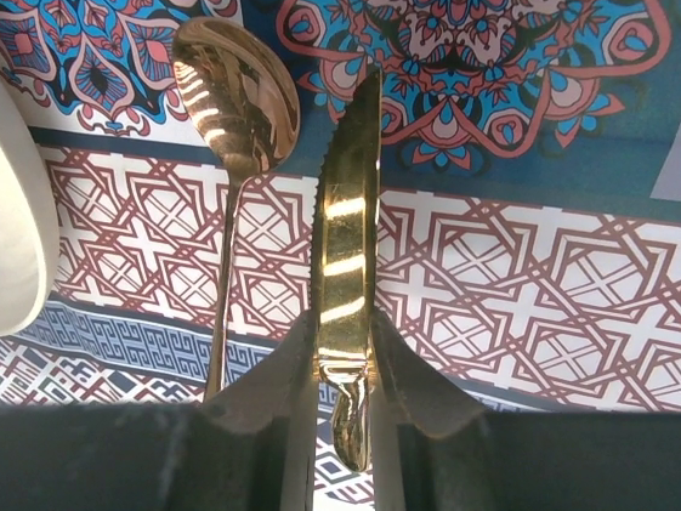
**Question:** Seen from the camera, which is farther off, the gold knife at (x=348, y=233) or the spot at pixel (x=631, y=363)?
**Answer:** The spot at pixel (x=631, y=363) lies farther out.

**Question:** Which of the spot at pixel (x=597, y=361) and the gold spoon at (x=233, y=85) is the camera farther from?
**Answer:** the spot at pixel (x=597, y=361)

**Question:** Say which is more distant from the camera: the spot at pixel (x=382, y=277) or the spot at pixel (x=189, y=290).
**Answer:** The spot at pixel (x=189, y=290) is the farther one.

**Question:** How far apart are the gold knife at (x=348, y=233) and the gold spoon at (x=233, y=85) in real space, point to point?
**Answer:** Roughly 5.0 centimetres.

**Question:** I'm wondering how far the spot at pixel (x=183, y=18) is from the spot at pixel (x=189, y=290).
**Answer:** It comes to 11.2 centimetres.

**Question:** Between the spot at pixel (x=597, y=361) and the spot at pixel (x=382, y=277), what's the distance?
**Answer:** 8.3 centimetres

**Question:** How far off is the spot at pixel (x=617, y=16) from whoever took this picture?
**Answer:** It's about 10.9 centimetres away.

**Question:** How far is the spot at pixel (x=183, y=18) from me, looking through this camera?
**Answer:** Looks like 14.0 centimetres.

